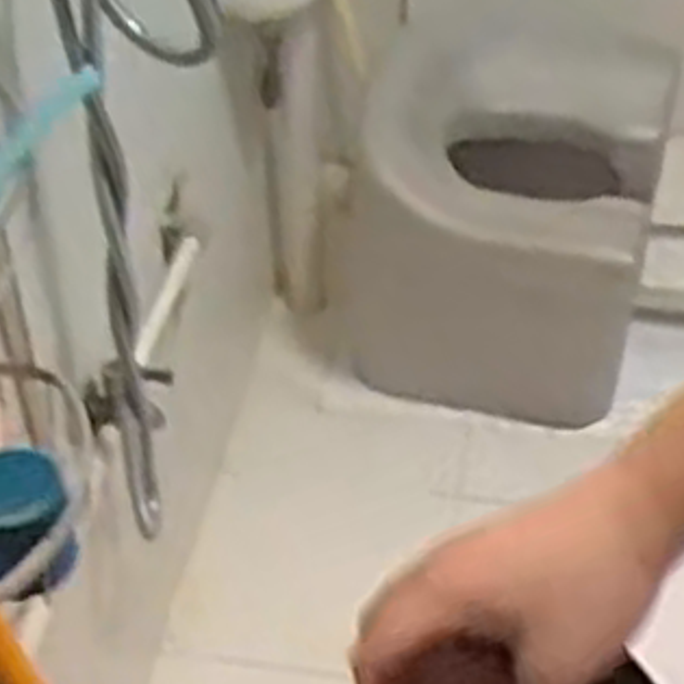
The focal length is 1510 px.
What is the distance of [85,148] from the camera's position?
3.458 ft

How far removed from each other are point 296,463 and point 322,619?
222mm

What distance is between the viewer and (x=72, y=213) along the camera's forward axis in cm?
110.9

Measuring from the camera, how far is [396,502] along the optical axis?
172.4 cm

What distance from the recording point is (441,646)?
1.781 ft

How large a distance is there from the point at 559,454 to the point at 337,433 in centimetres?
26.0

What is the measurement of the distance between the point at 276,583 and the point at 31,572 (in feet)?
2.43

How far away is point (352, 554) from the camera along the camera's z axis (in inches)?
64.80

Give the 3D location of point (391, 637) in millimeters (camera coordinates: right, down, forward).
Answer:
(18, 107, 544)

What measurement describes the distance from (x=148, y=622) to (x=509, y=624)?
103.3cm

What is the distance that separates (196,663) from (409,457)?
0.38 metres

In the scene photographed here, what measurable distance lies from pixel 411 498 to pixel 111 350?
1.818 feet

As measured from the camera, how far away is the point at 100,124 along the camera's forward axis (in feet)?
3.45

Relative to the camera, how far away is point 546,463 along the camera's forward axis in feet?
5.88

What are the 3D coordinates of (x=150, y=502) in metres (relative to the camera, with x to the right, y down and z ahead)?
(-0.166, 0.139, 1.302)

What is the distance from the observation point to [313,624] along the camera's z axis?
61.77 inches

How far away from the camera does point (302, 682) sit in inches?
61.46

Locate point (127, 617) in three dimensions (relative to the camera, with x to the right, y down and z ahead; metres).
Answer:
(-0.213, 0.274, 1.482)
